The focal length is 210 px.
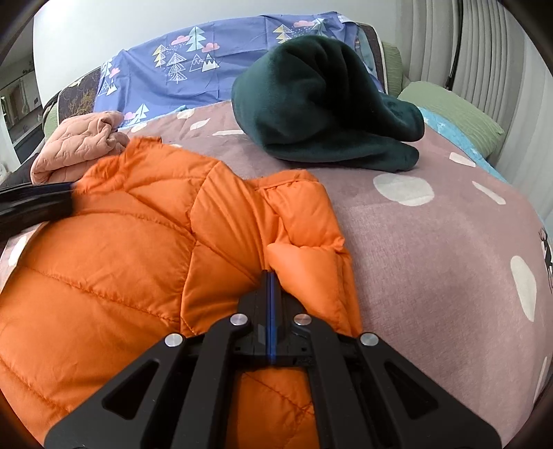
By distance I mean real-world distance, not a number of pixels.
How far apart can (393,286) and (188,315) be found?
113mm

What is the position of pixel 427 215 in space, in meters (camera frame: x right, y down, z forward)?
(0.129, -0.009, 0.146)

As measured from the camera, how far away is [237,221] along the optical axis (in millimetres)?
115

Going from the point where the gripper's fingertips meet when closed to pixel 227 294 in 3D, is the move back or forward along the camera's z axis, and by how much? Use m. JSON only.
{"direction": "back", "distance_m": 0.031}

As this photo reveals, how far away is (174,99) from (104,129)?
61.0 cm

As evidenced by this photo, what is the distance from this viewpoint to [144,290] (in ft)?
0.275

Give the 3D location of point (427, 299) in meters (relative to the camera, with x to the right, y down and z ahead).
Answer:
(0.094, 0.045, 0.101)

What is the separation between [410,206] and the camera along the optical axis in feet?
0.515

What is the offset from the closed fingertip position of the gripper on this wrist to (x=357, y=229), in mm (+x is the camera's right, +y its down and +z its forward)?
(57, -34, 14)

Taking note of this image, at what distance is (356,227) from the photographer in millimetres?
145

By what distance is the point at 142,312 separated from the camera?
0.259 feet

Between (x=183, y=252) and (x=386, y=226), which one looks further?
(x=386, y=226)

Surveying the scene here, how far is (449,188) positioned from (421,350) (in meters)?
0.194

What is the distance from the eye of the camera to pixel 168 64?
2.272 ft

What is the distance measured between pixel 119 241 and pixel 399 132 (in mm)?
285

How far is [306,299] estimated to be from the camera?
0.298 feet

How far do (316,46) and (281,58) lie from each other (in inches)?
1.40

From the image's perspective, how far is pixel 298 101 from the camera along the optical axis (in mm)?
156

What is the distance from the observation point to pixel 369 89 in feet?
0.566

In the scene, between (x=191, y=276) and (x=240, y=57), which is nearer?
(x=191, y=276)

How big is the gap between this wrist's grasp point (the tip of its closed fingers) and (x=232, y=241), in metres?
0.041

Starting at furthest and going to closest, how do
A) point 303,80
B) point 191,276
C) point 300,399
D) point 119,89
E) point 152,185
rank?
point 119,89 > point 303,80 > point 152,185 > point 191,276 > point 300,399

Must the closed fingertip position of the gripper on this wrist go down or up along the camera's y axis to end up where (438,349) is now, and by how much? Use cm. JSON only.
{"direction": "down", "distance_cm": 3.5}

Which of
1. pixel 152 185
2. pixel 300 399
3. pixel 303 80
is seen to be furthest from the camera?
pixel 303 80

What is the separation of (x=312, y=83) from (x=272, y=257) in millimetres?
145

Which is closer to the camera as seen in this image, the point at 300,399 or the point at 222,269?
the point at 300,399

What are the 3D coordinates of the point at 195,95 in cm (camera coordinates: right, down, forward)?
(-34.3, -56.2, 75.0)
